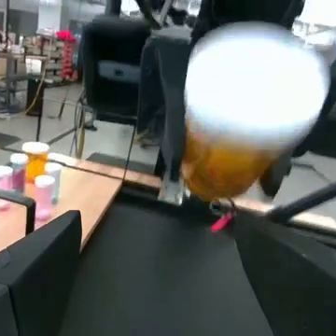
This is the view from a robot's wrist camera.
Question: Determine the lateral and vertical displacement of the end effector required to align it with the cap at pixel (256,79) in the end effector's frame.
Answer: right: 3.0 cm / up: 5.0 cm

